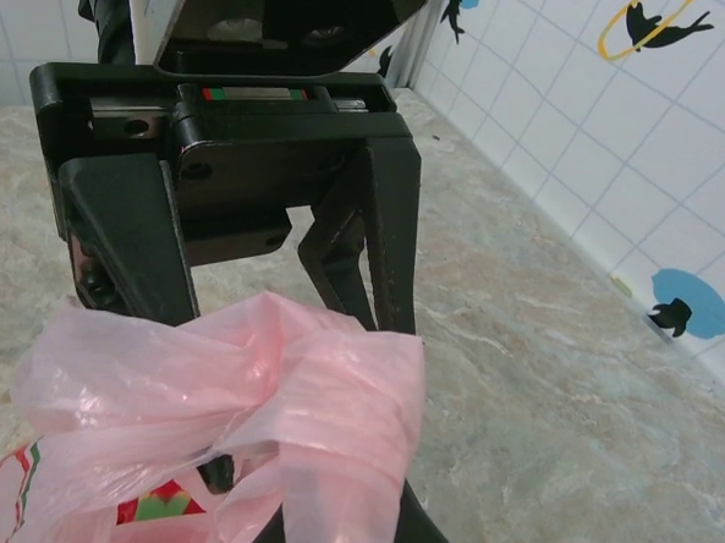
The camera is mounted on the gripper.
Distance of the knot at pixel x=267, y=387 from the gripper fingertips?
Answer: It's 0.019 meters.
